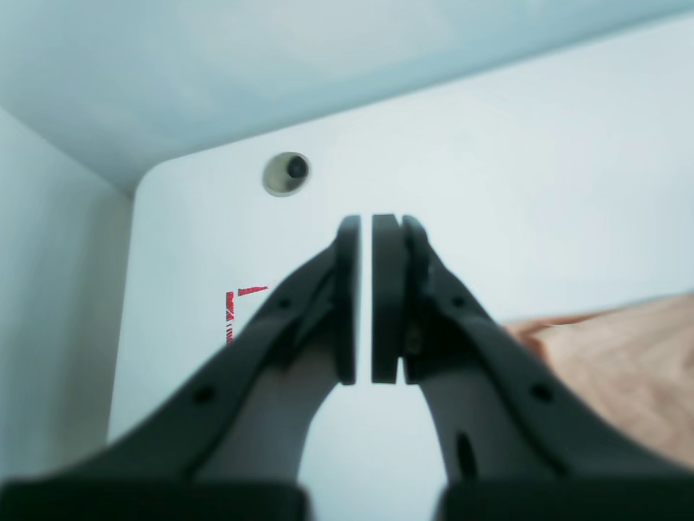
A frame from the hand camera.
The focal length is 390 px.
estimated depth of the surface at (69, 57):
52.8 centimeters
depth offset the surface at (37, 88) relative to the surface at (682, 67):
15.7 centimeters
the surface at (657, 314) distance from viewpoint:
33.1 centimeters
measured depth of the surface at (325, 133):
55.0 centimeters
the surface at (368, 207) distance from the surface at (69, 57):
43.0 centimeters
estimated depth of the surface at (173, 372):
47.2 centimeters
